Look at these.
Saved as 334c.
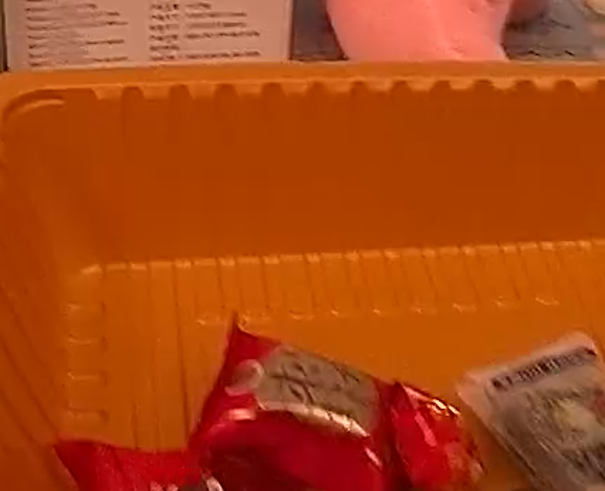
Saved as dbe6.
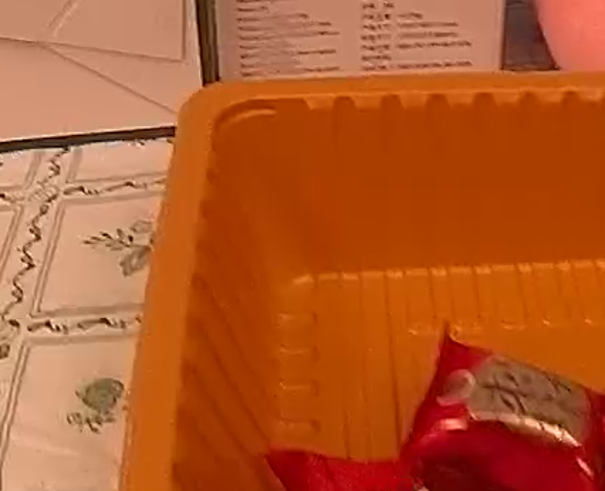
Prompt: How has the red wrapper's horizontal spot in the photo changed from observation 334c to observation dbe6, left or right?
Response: Right.

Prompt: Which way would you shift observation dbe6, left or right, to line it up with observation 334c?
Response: Left.

